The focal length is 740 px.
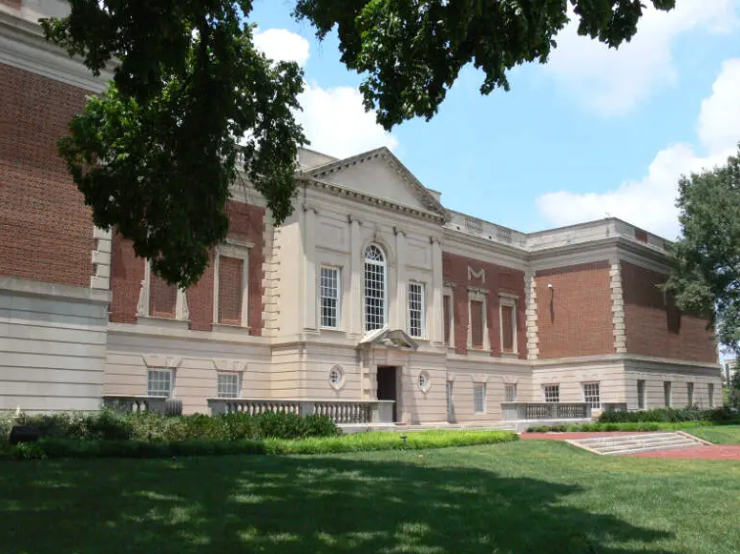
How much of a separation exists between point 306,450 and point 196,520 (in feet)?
31.7

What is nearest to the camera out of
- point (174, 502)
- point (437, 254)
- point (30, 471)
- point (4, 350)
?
point (174, 502)

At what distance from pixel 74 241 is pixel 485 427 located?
20528 mm

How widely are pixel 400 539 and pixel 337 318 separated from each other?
24.9m

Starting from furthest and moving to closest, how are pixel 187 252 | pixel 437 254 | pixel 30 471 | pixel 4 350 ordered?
pixel 437 254 > pixel 4 350 > pixel 187 252 > pixel 30 471

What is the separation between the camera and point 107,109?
49.2ft

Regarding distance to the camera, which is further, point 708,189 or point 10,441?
point 708,189

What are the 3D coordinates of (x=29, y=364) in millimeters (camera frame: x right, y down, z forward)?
(-9198, 2370, 19858)

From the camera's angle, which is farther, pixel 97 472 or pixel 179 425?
pixel 179 425

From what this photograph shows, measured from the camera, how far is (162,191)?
45.3ft

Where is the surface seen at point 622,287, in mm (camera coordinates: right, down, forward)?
(14842, 619, 43405)

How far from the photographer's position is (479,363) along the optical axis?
43110 millimetres

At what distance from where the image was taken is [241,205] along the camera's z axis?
31.8 meters

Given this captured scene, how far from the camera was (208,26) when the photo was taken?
12726mm

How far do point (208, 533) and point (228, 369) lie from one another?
73.6 feet

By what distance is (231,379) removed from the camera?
1205 inches

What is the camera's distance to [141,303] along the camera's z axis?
27.8 meters

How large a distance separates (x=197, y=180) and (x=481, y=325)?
32.7 m

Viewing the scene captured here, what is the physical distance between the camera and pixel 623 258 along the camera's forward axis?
145 ft

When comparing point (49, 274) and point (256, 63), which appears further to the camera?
point (49, 274)

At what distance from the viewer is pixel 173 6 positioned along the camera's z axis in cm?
1067

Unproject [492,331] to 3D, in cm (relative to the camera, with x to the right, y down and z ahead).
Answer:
(742, 331, 4477)

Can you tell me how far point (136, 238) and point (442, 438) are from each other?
12.2 m
